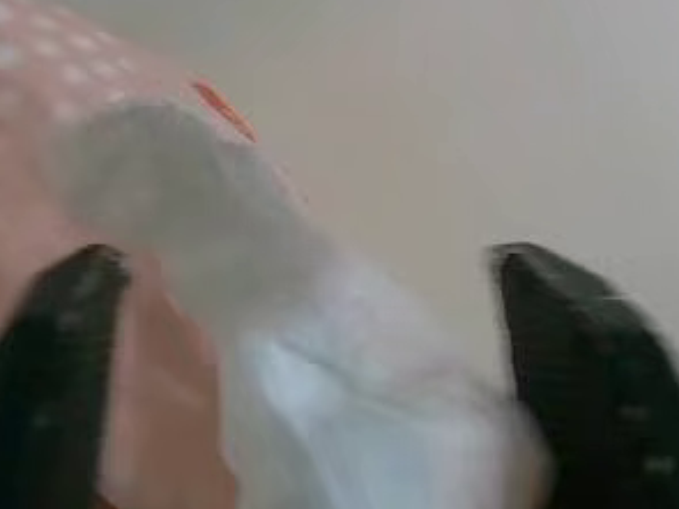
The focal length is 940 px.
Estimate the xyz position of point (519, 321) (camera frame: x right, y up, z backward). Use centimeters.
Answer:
(1.8, -0.7, -9.9)

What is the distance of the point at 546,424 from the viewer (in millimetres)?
91

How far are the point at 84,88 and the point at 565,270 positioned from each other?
40.4 cm

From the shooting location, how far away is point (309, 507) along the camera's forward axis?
0.298 feet

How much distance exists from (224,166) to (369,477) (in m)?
0.04

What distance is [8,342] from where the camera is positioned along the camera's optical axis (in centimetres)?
8.6

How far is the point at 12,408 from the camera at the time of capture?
78 mm

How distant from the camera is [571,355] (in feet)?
0.29

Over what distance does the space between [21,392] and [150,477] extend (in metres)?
0.37

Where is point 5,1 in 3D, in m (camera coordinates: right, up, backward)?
(-0.179, 0.136, -0.479)

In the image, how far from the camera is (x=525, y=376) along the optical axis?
0.315ft

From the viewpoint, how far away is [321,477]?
0.300ft

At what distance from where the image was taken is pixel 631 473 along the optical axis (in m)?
0.08

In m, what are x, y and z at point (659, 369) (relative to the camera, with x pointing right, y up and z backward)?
(0.027, -0.010, -0.085)

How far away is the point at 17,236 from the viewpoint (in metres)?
0.43
